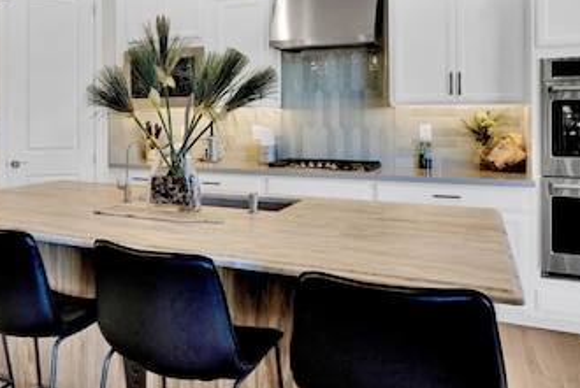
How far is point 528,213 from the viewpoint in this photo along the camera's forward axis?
12.6 ft

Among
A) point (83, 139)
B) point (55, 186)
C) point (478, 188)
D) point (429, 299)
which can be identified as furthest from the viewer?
point (83, 139)

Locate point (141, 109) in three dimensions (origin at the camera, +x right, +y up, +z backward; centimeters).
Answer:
(-137, 77, -500)

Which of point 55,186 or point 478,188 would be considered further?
point 478,188

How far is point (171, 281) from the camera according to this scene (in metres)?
1.44

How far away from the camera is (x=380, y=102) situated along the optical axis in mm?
4583

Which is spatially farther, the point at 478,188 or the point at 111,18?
the point at 111,18

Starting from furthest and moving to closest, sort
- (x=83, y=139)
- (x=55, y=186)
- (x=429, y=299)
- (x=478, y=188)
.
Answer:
(x=83, y=139)
(x=478, y=188)
(x=55, y=186)
(x=429, y=299)

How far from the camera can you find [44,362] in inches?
89.5

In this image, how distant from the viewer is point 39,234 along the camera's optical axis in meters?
1.79

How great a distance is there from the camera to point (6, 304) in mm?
1659

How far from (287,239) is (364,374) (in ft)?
1.82

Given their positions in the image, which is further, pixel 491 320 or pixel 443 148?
pixel 443 148

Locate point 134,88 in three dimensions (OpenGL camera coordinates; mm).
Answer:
(-1405, 949, -4873)

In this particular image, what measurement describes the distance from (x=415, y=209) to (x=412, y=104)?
6.44 feet

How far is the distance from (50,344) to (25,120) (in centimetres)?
275

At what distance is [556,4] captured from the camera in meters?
3.67

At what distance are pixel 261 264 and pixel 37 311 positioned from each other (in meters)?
0.71

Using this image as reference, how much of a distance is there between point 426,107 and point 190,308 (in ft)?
11.3

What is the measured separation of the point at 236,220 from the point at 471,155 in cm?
280

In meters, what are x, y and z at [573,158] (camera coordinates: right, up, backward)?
(1.65, 0.23, -3.75)

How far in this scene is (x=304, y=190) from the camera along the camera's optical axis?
4.19m

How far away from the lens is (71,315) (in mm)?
1821
